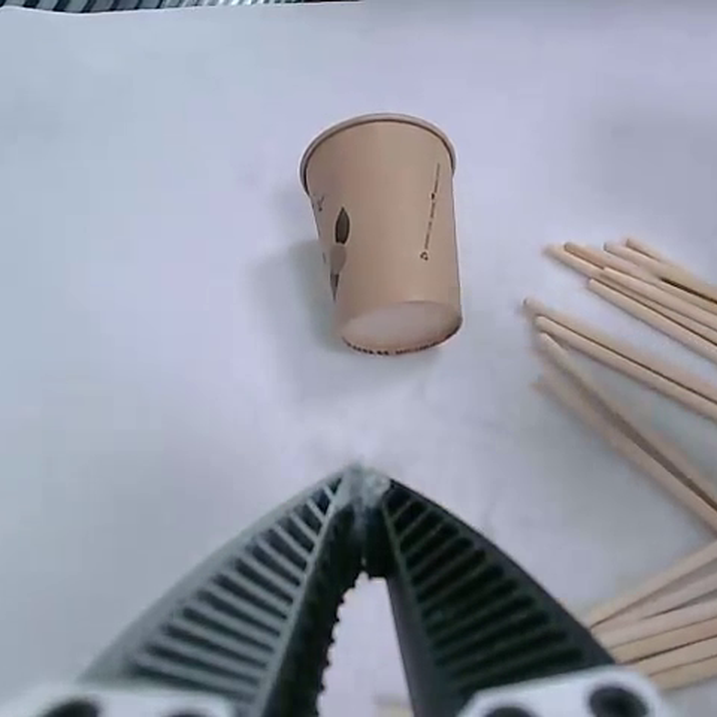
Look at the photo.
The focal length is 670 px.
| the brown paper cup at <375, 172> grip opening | 5.6 cm |
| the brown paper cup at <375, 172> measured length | 9.9 cm |
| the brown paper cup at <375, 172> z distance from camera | 27.4 cm |
